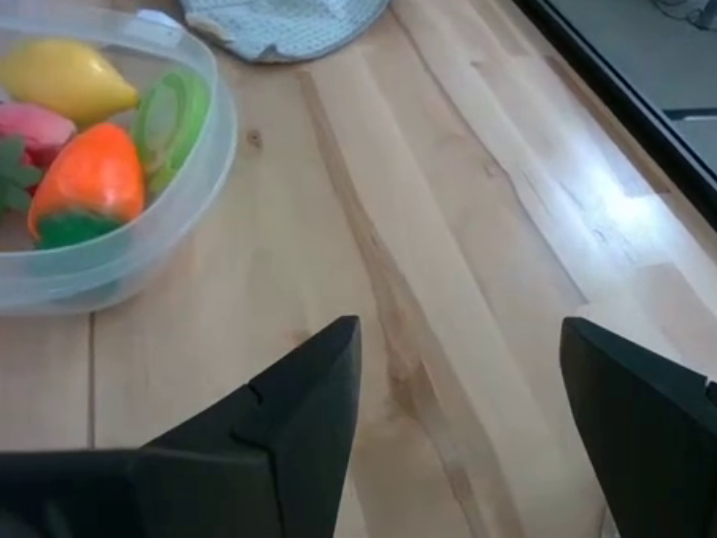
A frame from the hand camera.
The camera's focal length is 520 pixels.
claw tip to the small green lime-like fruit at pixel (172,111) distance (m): 0.219
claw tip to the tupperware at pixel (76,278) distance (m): 0.145
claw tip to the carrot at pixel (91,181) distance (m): 0.180
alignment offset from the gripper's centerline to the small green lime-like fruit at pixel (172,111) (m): 0.137 to the left; 0.030 up
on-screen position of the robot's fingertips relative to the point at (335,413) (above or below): above
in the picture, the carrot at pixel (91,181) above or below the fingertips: above
